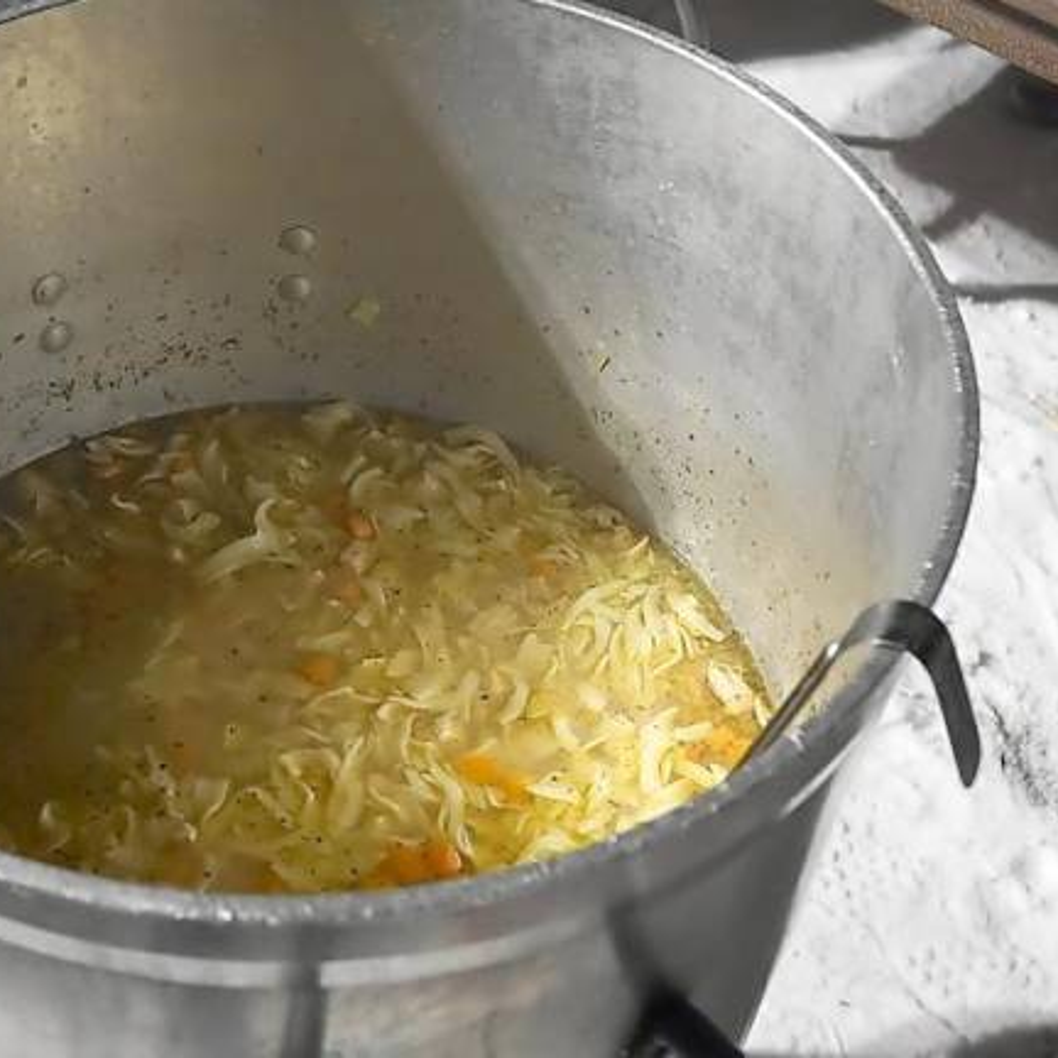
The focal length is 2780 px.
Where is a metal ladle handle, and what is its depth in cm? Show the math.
Pixel: (902, 637)
Edges: (799, 679), (961, 677)
Size in the image = √((961 − 799)² + (679 − 677)²) = 162 px
Real size ≈ 5.0 cm
Depth = focal length × real size / size in the image = 2780 × 5.0 / 162 = 85.8 cm
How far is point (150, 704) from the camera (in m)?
1.155
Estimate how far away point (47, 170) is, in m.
1.194
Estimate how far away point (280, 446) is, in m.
1.276
